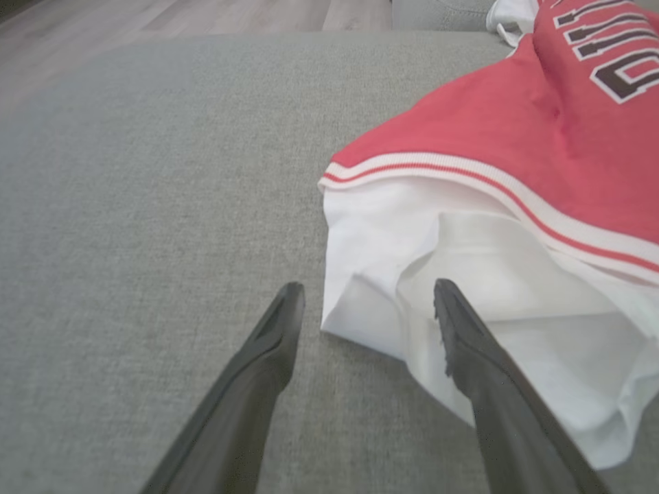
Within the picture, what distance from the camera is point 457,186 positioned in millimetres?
126

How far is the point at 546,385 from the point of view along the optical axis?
0.093 meters

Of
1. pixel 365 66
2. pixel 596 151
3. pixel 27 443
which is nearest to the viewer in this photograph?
pixel 27 443

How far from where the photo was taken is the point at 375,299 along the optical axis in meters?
0.109

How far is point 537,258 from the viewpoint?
0.109m

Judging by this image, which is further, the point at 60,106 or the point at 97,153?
the point at 60,106

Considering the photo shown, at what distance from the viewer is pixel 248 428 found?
6.7 centimetres

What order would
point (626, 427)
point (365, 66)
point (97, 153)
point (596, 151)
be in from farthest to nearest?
point (365, 66) > point (97, 153) > point (596, 151) > point (626, 427)

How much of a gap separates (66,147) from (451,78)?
0.242m

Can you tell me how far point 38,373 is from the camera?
0.407 feet

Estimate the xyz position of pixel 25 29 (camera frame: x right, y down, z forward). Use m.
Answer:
(-1.303, -0.935, 1.528)

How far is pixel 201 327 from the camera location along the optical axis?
12.6 centimetres

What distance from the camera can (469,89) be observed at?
0.526 feet

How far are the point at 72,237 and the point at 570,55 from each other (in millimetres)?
255

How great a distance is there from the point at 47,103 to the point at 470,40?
1.092 ft

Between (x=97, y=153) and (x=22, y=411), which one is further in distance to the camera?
(x=97, y=153)

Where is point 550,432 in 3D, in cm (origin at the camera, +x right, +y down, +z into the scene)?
(4.0, 3.4, 5.4)

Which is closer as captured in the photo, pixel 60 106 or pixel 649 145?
pixel 649 145

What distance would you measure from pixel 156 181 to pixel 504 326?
0.567ft

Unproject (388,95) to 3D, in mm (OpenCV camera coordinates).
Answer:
(38, -95, 211)

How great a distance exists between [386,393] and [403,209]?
0.216 feet

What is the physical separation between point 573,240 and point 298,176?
4.85 inches

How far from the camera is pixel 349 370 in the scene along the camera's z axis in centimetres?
11.1
